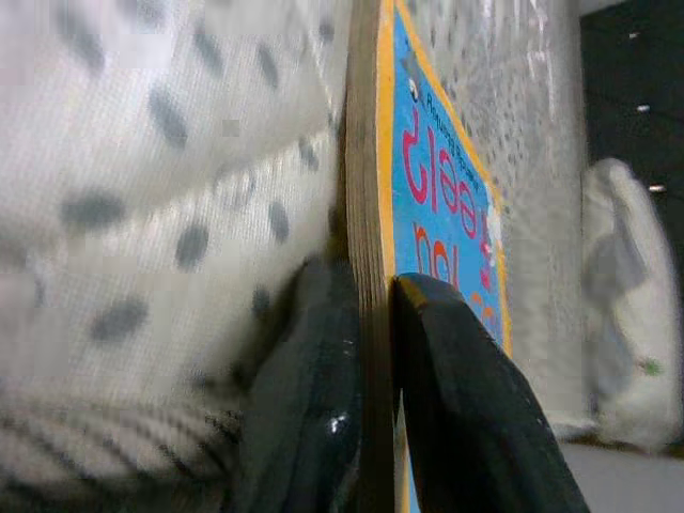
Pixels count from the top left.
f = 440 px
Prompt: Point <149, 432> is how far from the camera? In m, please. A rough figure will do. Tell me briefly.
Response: Point <149, 432> sits about 0.06 m away.

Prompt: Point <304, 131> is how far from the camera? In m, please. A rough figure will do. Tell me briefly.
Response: Point <304, 131> sits about 0.10 m away.

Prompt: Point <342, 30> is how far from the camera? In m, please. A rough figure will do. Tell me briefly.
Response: Point <342, 30> sits about 0.12 m away.

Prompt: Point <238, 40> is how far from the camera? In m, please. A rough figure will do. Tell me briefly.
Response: Point <238, 40> sits about 0.08 m away.

